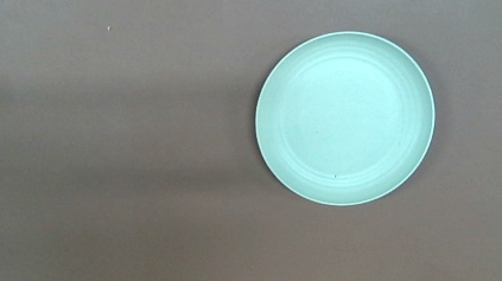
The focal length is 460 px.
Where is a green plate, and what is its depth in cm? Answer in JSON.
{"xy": [344, 108], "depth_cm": 59.6}
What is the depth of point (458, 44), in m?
0.557
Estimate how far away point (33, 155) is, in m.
0.667
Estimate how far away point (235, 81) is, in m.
0.600
